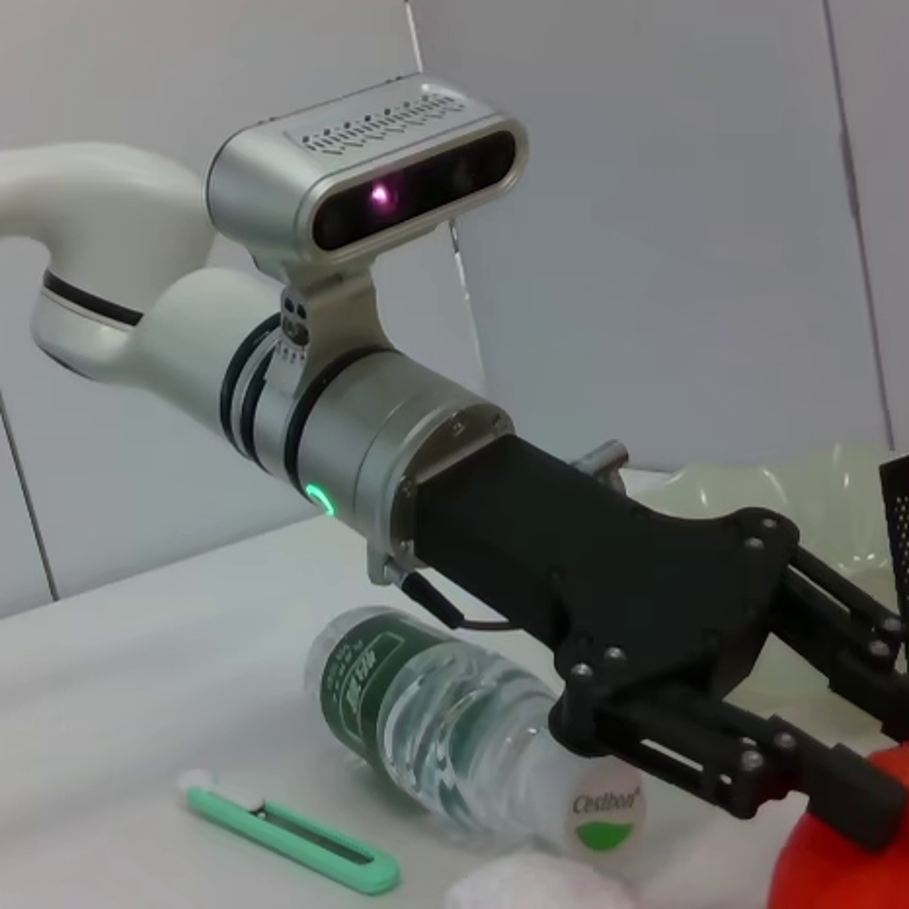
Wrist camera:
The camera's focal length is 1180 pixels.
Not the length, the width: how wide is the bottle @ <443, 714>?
57 mm.
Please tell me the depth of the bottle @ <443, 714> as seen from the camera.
407 mm.
